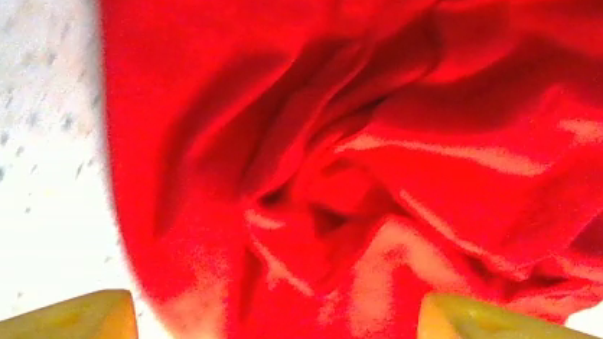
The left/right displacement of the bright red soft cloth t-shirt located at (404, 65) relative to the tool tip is 4.5 centimetres right.
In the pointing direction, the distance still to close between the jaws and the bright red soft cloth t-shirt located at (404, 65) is 12.0 centimetres.
